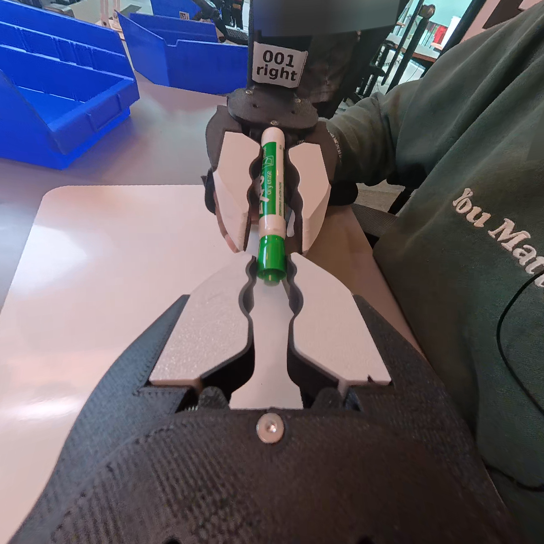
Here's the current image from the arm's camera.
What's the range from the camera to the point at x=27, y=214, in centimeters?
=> ~23.5cm
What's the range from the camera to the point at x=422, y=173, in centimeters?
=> ~33.6cm
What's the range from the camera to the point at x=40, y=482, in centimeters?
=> ~12.9cm
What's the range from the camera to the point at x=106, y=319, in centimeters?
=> ~18.8cm
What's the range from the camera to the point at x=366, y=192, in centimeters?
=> ~165.5cm
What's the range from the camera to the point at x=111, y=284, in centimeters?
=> ~20.7cm
